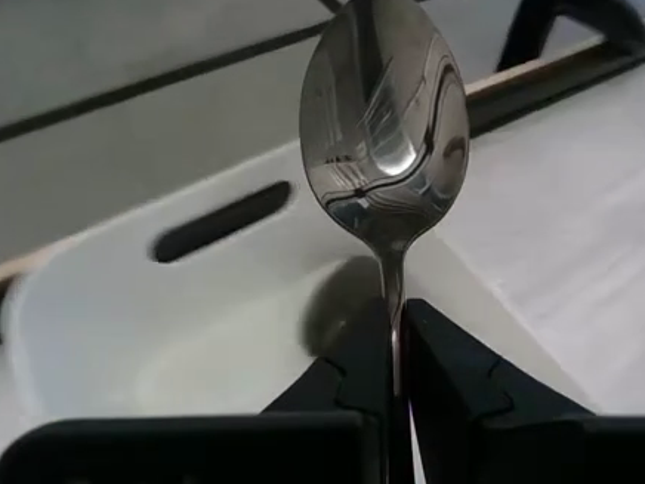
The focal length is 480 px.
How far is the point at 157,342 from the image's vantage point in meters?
0.20

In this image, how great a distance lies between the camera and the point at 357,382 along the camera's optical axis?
0.220 ft

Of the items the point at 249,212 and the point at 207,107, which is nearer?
the point at 249,212

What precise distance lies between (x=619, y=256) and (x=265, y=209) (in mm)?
182

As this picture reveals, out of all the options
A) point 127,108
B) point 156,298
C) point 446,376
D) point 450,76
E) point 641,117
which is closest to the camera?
point 446,376

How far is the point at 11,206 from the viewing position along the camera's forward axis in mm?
1269

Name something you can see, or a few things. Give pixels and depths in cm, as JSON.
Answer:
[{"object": "glossy dark spoon", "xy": [383, 114], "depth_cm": 9.7}]

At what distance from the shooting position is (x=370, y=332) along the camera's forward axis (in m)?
0.09

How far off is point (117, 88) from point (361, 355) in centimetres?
168.2

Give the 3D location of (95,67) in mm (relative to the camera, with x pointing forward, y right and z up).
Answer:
(1608, -745, 575)

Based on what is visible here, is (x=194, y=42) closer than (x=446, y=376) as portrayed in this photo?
No

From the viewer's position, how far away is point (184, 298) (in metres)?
0.20

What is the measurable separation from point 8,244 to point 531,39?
1.27 meters

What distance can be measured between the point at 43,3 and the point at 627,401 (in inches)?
88.96

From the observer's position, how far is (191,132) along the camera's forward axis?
4.715 ft

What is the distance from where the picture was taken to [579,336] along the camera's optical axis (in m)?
0.21

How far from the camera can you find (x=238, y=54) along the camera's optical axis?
1670mm

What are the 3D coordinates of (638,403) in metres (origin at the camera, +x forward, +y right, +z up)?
(0.196, 0.135, -0.069)
